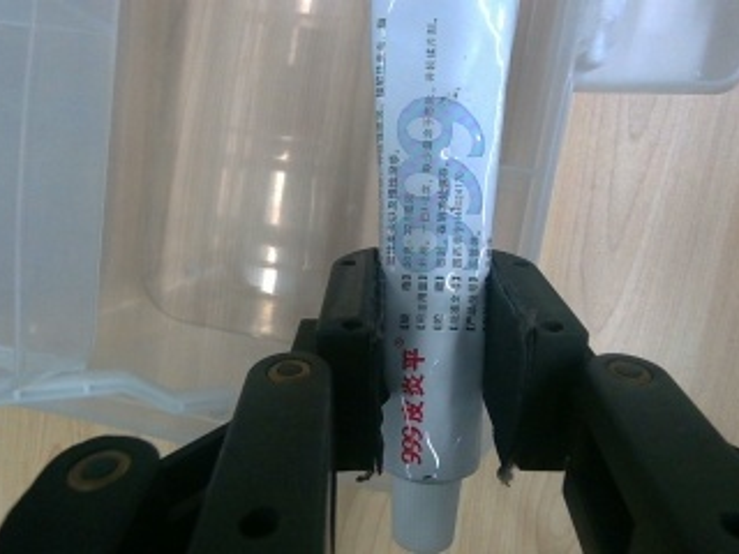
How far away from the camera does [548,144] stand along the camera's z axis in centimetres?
22.3

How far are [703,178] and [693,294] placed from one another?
5.1 centimetres

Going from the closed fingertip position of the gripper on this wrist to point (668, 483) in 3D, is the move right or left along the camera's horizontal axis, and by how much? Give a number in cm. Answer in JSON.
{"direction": "right", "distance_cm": 1.9}

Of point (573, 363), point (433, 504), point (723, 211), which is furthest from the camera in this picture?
point (723, 211)

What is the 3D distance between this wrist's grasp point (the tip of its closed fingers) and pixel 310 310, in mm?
147

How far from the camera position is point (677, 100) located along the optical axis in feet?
0.692

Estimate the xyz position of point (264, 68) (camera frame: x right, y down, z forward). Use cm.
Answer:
(-5.0, -10.1, 24.2)

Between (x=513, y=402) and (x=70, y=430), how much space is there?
0.296m

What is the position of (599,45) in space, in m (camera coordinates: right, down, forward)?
(0.059, -0.059, 0.126)

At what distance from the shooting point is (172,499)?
0.209ft

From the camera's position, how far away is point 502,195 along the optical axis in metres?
0.230

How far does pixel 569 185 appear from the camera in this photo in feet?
0.735

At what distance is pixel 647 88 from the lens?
0.424 feet

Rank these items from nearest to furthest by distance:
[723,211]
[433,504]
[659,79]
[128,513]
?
[128,513] < [433,504] < [659,79] < [723,211]

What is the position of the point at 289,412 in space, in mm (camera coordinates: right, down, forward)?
(-10, 17, 65)

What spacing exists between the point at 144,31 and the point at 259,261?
12.8cm

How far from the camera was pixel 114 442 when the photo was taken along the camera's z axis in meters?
0.063

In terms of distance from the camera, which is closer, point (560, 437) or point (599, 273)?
point (560, 437)

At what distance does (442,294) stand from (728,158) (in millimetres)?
193

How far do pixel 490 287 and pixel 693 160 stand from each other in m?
0.177

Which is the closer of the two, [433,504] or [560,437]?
[560,437]

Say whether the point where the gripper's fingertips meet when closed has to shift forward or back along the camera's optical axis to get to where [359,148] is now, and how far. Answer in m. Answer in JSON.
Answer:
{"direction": "forward", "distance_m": 0.125}

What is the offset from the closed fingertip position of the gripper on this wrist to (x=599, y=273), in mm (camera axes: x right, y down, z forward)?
(93, -9, 114)

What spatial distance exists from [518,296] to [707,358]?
19.2 centimetres

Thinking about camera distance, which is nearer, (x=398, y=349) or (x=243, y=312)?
(x=398, y=349)

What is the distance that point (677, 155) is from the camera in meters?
0.214

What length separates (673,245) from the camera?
21.9 centimetres
